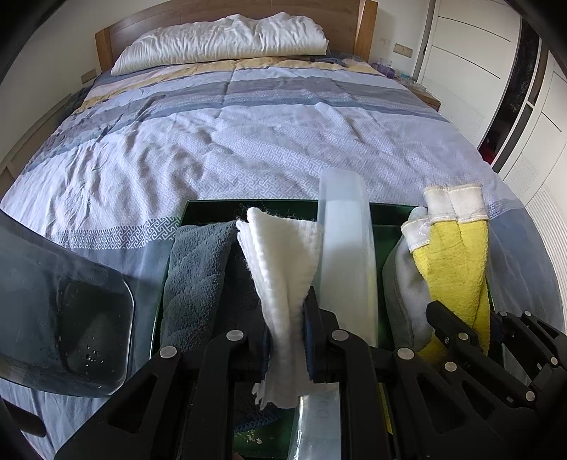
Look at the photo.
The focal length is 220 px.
### For the point at 243,98 and the point at 201,124, how much farther from the camera is the first?
[A] 81 mm [B] 52 mm [C] 34 mm
A

### What distance separates the bed at 248,142 from the camera?
[A] 289 mm [B] 136 mm [C] 613 mm
A

### Find the distance between the white cloth at 280,269 and the camera.
[A] 99 mm [B] 69 mm
A

### Tell me how far it is between the white cloth at 280,269 and the bed at 248,142.
[A] 250 mm [B] 540 mm
A

### Give me the range from the camera to the grey towel at 195,280.
[A] 55 mm [B] 260 mm [C] 26 mm [D] 120 mm
D

### Is the point at 154,242 nearer the camera than the point at 185,151 is?
[A] Yes [B] No
A

### In this picture, how far from the camera is the point at 271,276?
[A] 150 mm [B] 94 mm
B

